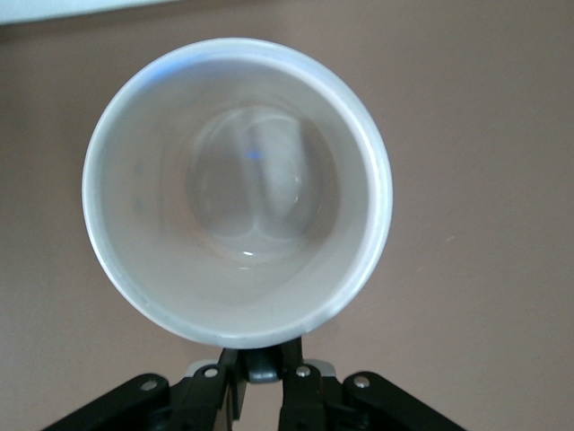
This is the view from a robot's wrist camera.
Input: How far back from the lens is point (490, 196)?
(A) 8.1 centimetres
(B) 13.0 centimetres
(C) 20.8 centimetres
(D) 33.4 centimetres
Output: C
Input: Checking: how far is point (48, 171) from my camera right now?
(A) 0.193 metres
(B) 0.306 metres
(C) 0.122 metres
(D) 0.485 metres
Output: A
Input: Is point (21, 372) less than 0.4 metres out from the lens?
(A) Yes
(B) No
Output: A
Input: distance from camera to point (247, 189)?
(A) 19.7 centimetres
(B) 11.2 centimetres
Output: A
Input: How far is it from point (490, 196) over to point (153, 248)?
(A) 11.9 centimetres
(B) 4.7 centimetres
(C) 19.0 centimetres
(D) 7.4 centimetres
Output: C
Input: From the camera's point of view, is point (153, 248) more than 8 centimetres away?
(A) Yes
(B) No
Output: A
